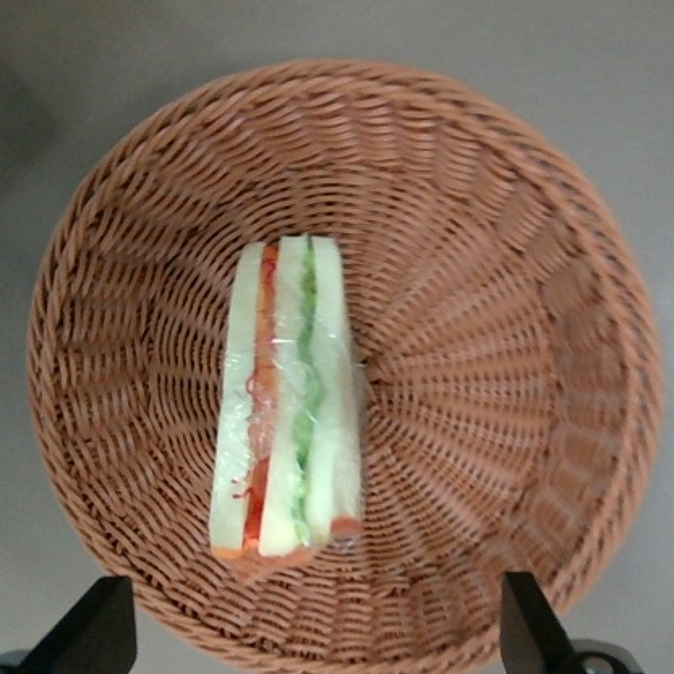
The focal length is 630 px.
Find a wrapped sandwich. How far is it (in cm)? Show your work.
Position in the image: (285, 400)
Edge pixels: (220, 405), (361, 407)
Size in the image = √((361 − 220)² + (407 − 405)²) = 141 px
True size ≈ 5.7 cm
Distance from the camera = focal length × true size ÷ size in the image = 630 × 5.7 ÷ 141 = 25.5 cm
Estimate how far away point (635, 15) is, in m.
0.289
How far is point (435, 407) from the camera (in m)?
0.318
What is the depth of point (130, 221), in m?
0.292
